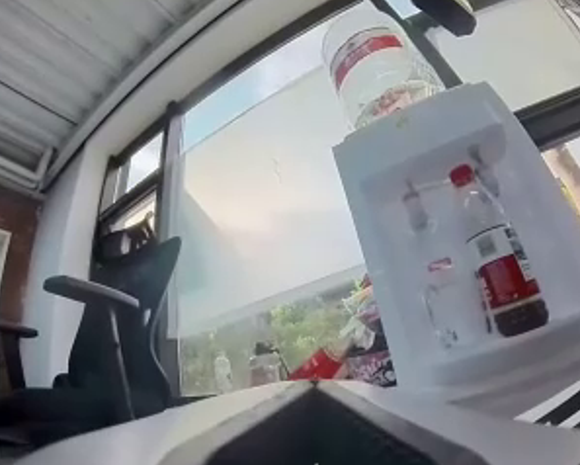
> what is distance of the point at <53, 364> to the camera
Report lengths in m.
1.659 m.
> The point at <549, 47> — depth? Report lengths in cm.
87.0 cm.
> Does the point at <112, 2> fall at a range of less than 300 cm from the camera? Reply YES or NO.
YES.
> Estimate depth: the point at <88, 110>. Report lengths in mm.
2479 mm.
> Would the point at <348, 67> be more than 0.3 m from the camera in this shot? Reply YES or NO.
YES.
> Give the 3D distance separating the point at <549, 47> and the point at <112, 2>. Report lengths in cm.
268.6 cm.
